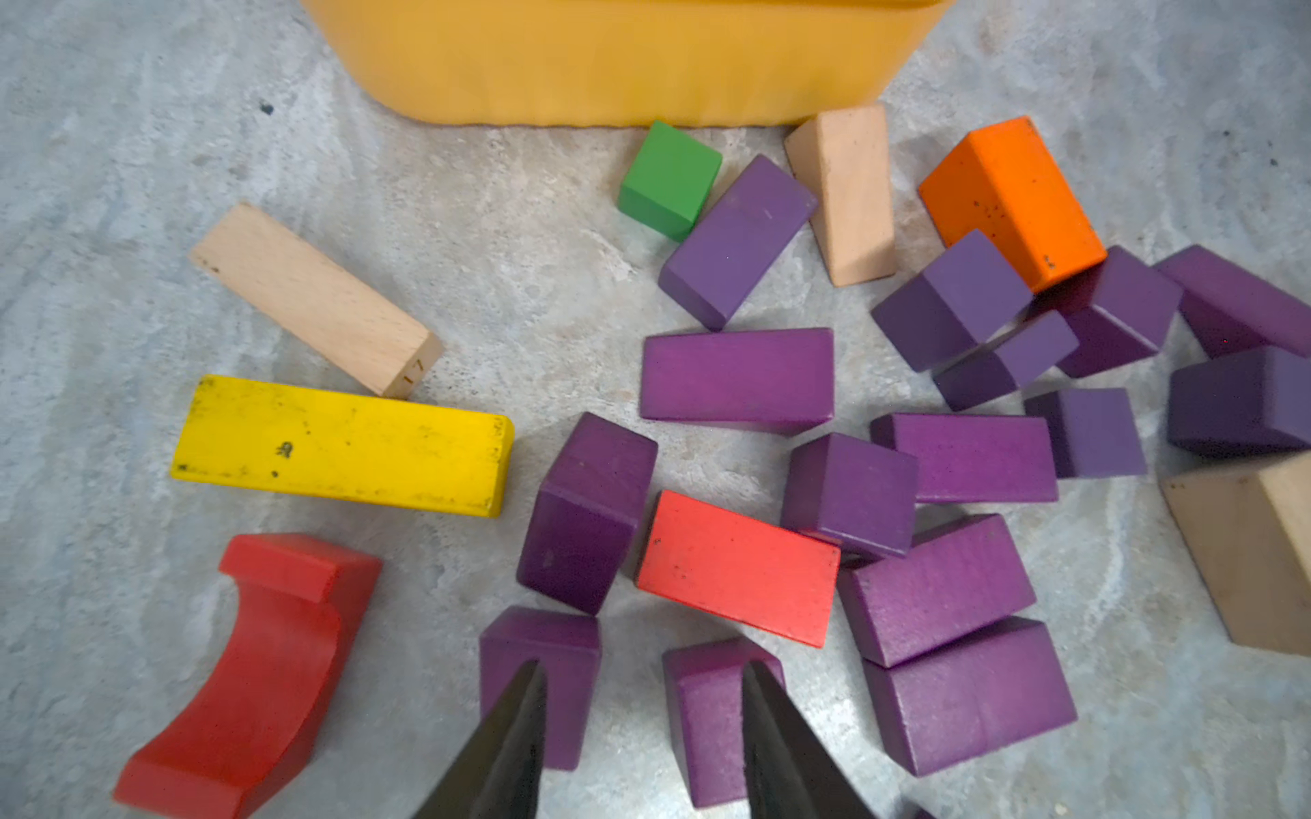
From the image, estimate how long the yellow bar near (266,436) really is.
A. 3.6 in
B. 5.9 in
A
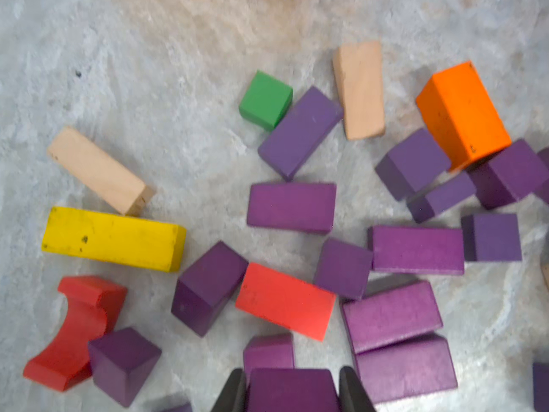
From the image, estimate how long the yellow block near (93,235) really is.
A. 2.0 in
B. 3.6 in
B
